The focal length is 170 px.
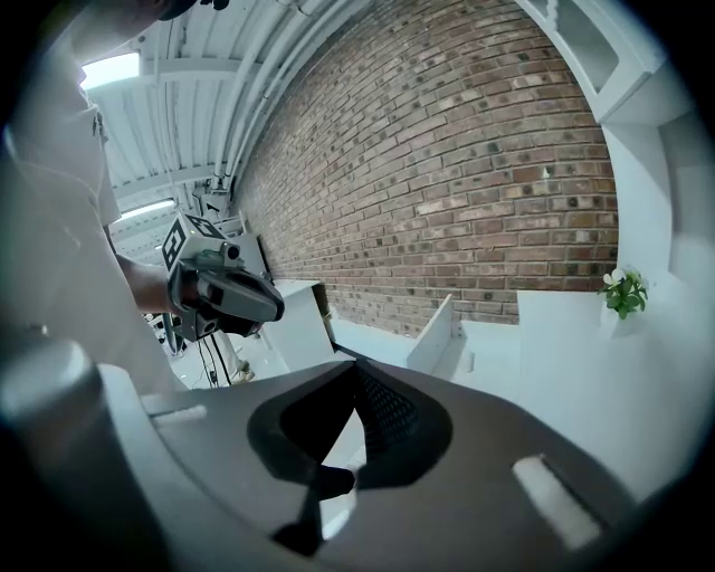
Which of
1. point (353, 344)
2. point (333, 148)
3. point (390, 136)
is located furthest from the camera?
point (353, 344)

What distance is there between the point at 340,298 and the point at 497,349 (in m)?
1.14

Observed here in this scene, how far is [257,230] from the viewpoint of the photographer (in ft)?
7.58

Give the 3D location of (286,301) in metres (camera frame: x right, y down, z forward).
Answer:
(-0.566, 0.146, 1.270)

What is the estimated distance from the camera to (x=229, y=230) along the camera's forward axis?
258.1 cm

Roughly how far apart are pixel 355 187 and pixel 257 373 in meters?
1.93

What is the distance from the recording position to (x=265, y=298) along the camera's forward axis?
0.557ft

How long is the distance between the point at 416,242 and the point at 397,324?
547mm

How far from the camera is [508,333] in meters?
0.48

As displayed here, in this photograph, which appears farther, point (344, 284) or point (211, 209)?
point (211, 209)

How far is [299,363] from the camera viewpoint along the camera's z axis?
52.98 inches

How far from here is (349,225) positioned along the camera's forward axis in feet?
3.43

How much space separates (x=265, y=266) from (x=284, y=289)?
1398mm

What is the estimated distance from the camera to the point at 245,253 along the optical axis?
2158 mm

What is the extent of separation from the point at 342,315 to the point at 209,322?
132.7 centimetres

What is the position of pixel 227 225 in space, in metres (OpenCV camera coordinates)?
(-2.254, -0.993, 2.398)

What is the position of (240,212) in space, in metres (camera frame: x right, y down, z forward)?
(-2.060, -1.227, 2.488)

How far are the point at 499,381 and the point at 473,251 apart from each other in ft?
1.64

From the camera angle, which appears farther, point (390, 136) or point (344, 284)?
point (344, 284)

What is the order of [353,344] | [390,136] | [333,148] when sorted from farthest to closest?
[353,344]
[333,148]
[390,136]

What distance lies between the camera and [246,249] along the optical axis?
216.5 centimetres

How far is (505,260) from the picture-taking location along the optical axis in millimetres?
546

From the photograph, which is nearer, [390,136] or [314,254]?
[390,136]
